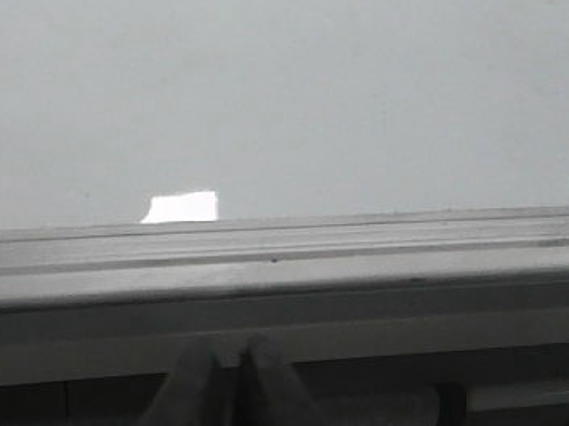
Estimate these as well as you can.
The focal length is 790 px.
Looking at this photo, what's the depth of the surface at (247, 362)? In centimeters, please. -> Depth: 10.5cm.
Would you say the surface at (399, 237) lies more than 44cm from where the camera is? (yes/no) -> No
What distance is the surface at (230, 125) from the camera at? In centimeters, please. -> Roughly 20.6cm.
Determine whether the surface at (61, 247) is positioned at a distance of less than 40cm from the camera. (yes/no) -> Yes
